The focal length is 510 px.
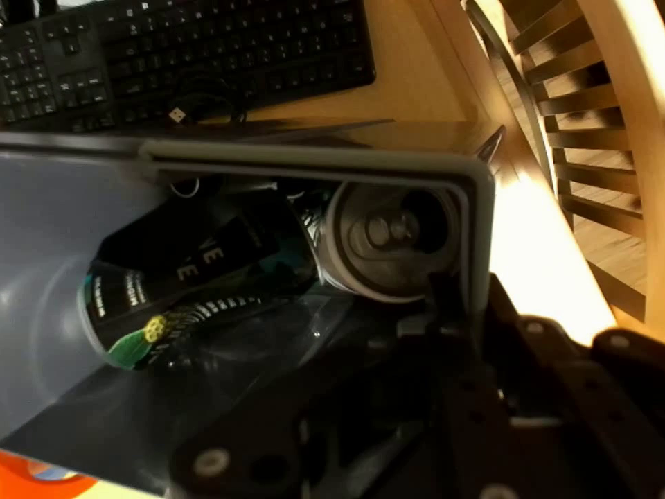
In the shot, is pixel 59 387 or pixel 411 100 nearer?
pixel 59 387

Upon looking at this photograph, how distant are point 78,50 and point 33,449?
47.6 centimetres

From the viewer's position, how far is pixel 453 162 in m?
0.14

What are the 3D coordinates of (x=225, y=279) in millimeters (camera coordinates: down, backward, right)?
(15, -260, -53)

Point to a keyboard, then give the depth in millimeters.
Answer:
[197,49], 557 millimeters

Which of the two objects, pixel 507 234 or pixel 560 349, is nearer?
pixel 560 349

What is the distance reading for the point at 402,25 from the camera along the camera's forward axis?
52.6 centimetres

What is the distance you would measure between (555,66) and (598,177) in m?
0.14

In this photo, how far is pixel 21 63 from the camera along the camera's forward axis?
601 mm

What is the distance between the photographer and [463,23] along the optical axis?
0.51 meters

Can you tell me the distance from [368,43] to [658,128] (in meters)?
0.29

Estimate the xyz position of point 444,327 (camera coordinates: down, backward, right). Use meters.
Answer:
(0.019, -0.125, 0.028)

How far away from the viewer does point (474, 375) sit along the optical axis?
0.10 meters

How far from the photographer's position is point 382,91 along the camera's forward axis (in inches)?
21.50

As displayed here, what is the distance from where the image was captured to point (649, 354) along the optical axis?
110 mm

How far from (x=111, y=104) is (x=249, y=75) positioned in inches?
6.42

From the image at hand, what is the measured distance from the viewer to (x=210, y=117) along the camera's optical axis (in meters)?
0.57

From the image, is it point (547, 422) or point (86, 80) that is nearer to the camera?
point (547, 422)
